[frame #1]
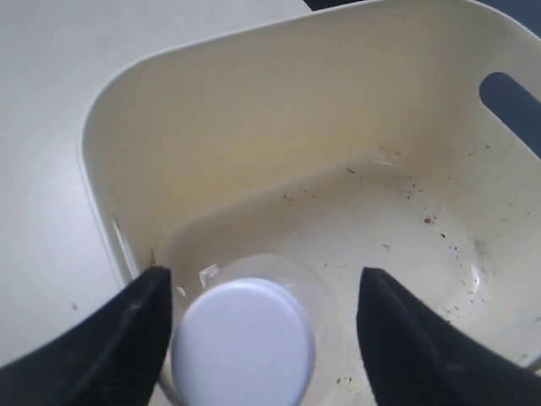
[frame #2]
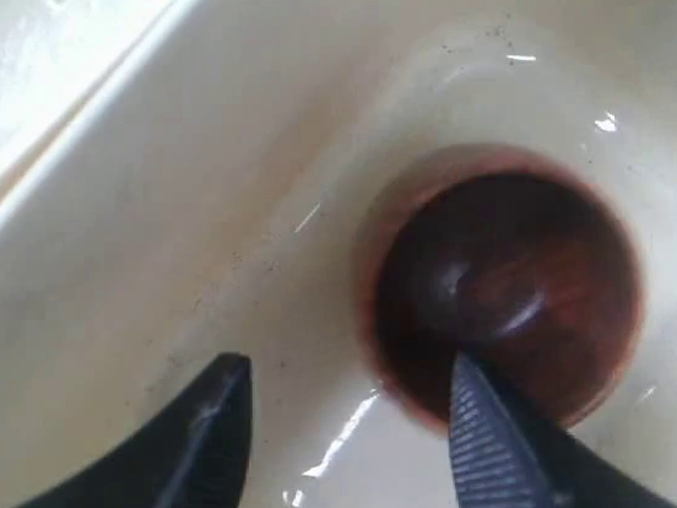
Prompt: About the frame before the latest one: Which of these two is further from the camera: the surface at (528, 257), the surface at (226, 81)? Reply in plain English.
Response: The surface at (528, 257) is further away.

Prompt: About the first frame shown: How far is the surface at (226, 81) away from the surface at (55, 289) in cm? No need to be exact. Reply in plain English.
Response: Looks like 17 cm.

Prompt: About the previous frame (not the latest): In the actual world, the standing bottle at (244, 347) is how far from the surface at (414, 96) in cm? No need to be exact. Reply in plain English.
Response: Just about 24 cm.

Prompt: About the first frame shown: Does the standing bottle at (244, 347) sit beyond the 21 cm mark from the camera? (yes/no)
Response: No

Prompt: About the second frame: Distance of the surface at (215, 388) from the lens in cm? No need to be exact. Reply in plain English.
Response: Around 10 cm.

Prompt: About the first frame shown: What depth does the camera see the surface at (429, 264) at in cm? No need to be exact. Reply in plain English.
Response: 30 cm, roughly.

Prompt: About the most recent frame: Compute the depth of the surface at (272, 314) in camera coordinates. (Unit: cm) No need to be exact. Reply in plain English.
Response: Estimated at 22 cm.

